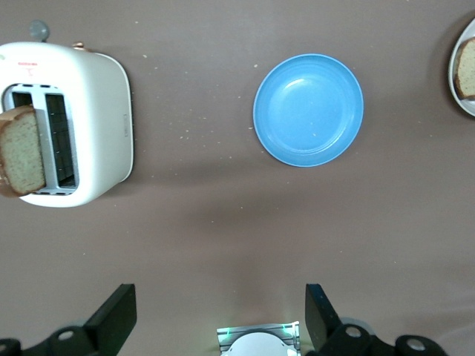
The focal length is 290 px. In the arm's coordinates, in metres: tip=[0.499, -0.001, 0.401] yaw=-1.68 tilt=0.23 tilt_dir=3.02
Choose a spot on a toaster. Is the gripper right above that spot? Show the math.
Toaster: at (76, 88)
Going straight down, the gripper lands at: (234, 145)
Error right in the picture ≈ -0.197 m
Error up in the picture ≈ 0.111 m
Picture right, in the arm's axes = (cos(yaw), sin(yaw)) = (cos(-1.68), sin(-1.68)) = (-0.109, -0.994)
Picture up, in the arm's axes = (-sin(yaw), cos(yaw)) = (0.994, -0.109)
Move = error right × picture right + error up × picture up = -0.197 × (-0.109, -0.994) + 0.111 × (0.994, -0.109) = (0.132, 0.184) m
New position = tip + move = (0.499, -0.001) + (0.132, 0.184) = (0.631, 0.183) m
Distance to move = √(0.132² + 0.184²) = 0.226 m
Lined up (within 0.02 m)? 0.226 ≥ 0.02, so no
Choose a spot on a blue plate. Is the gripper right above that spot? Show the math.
Blue plate: at (309, 99)
Going straight down, the gripper lands at: (234, 145)
Error right in the picture ≈ 0.139 m
Error up in the picture ≈ 0.085 m
Picture right, in the arm's axes = (cos(yaw), sin(yaw)) = (cos(-1.68), sin(-1.68)) = (-0.109, -0.994)
Picture up, in the arm's axes = (-sin(yaw), cos(yaw)) = (0.994, -0.109)
Move = error right × picture right + error up × picture up = 0.139 × (-0.109, -0.994) + 0.085 × (0.994, -0.109) = (0.069, -0.147) m
New position = tip + move = (0.499, -0.001) + (0.069, -0.147) = (0.568, -0.148) m
Distance to move = √(0.069² + (-0.147)²) = 0.162 m
Lined up (within 0.02 m)? 0.162 ≥ 0.02, so no
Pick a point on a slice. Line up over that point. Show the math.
Slice: at (22, 170)
Going straight down, the gripper lands at: (234, 145)
Error right in the picture ≈ -0.263 m
Error up in the picture ≈ 0.014 m (measured in the arm's xy plane; from this camera angle, the point appears below the landing spot)
Picture right, in the arm's axes = (cos(yaw), sin(yaw)) = (cos(-1.68), sin(-1.68)) = (-0.109, -0.994)
Picture up, in the arm's axes = (-sin(yaw), cos(yaw)) = (0.994, -0.109)
Move = error right × picture right + error up × picture up = -0.263 × (-0.109, -0.994) + 0.014 × (0.994, -0.109) = (0.043, 0.260) m
New position = tip + move = (0.499, -0.001) + (0.043, 0.260) = (0.542, 0.259) m
Distance to move = √(0.043² + 0.260²) = 0.264 m
Lined up already (within 0.02 m)? 0.264 ≥ 0.02, so no
